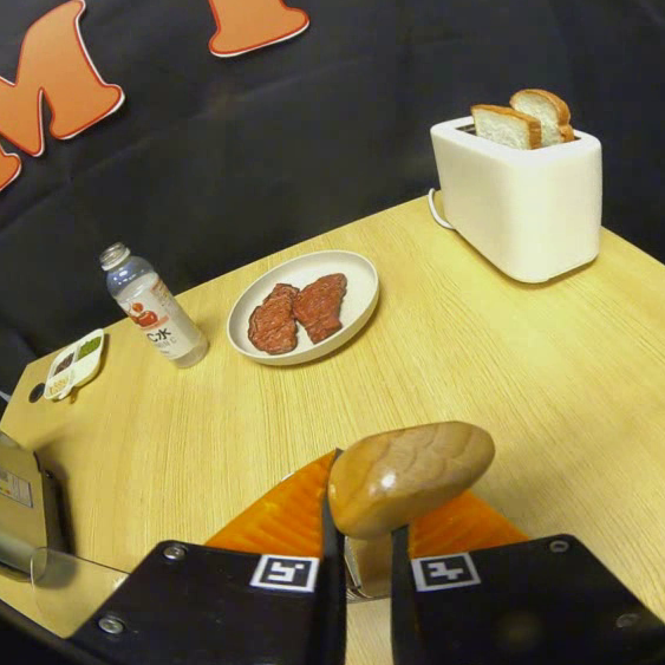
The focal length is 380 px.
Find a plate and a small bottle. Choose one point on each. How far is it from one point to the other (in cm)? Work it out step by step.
Plate: at (313, 265), depth: about 52.7 cm
Small bottle: at (135, 285), depth: about 38.5 cm
Difference across the image: about 19.8 cm
Depth difference = 52.7 - 38.5 = 14.2 cm
Total distance = sqrt(difference across the image^2 + depth difference^2) = sqrt(19.8^2 + 14.2^2) = 24.4 cm
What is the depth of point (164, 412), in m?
0.400
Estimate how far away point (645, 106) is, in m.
0.447
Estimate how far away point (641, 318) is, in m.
0.296
